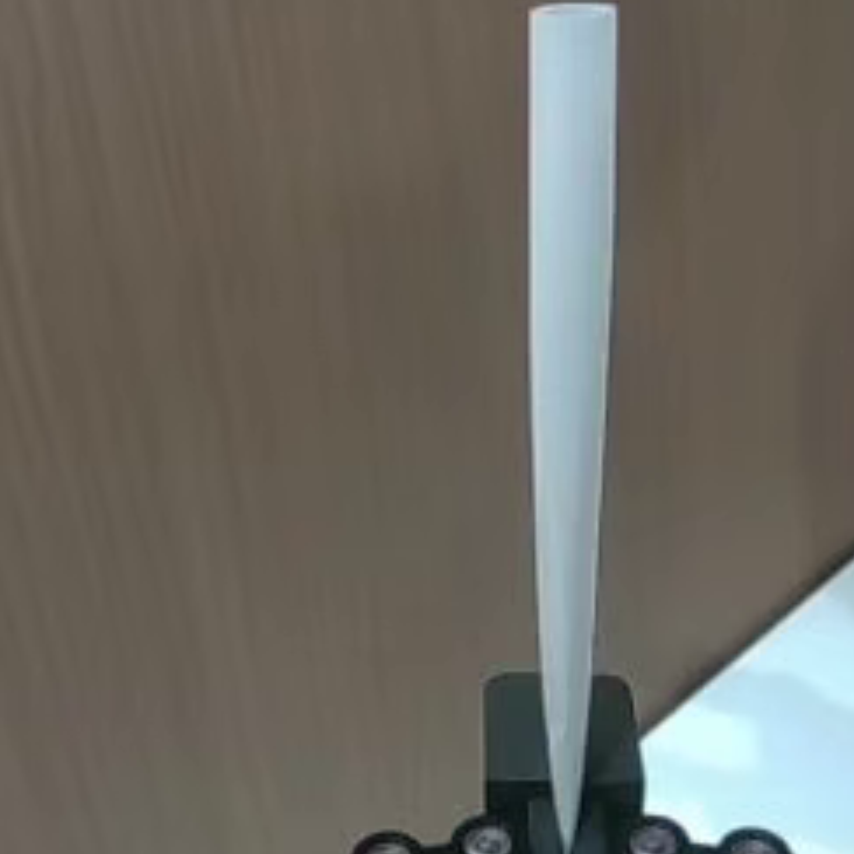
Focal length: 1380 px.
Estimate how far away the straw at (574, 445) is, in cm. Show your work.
Actual span ≈ 8.8 cm
Opposite edges: (574, 5), (574, 845)
Apparent span = 845 - 5 = 840 px
Distance from the camera = focal length * actual span / apparent span = 1380 * 8.8 / 840 = 14.5 cm
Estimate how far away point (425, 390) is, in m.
0.482
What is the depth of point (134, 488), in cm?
39.8
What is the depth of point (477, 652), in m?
0.533
